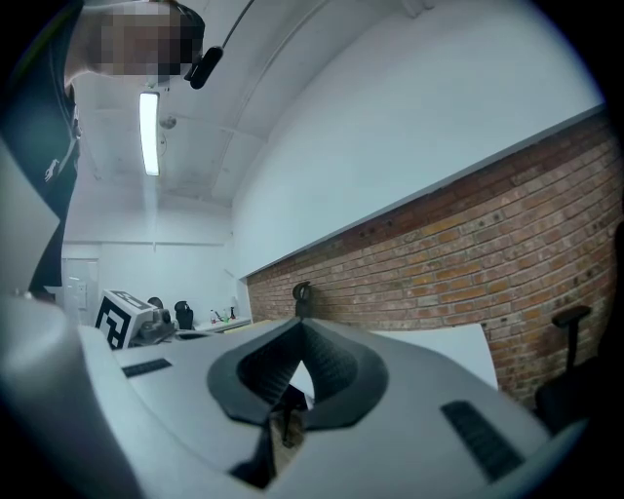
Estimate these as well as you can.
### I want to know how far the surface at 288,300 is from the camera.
Close to 149 cm.

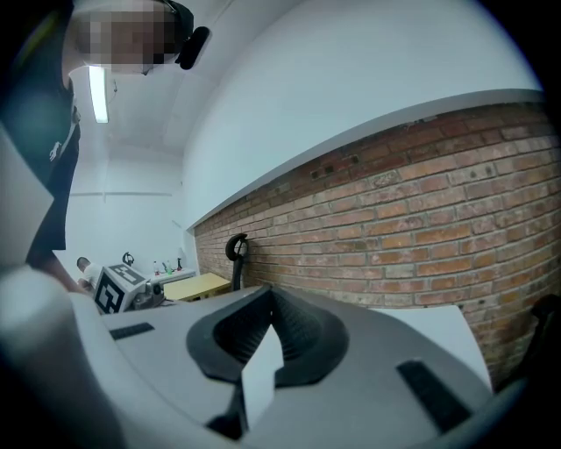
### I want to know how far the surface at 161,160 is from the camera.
Close to 178 cm.

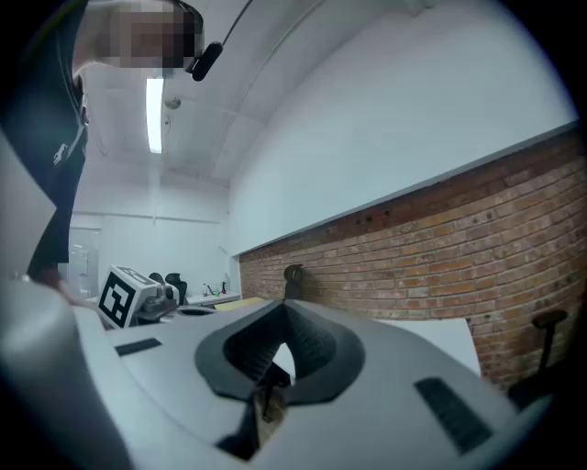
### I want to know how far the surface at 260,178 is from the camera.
Close to 161 cm.

